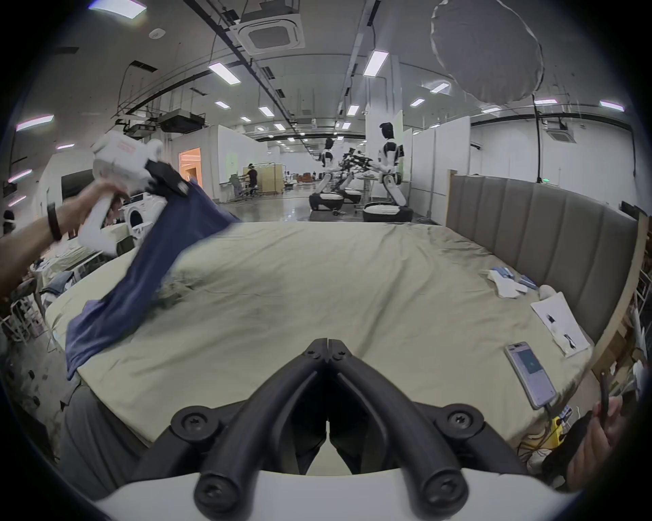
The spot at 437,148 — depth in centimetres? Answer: 259.2 cm
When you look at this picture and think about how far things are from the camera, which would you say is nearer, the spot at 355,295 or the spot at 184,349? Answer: the spot at 184,349
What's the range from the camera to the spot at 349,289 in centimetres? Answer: 45.8 cm
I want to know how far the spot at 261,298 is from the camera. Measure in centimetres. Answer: 41.9 cm
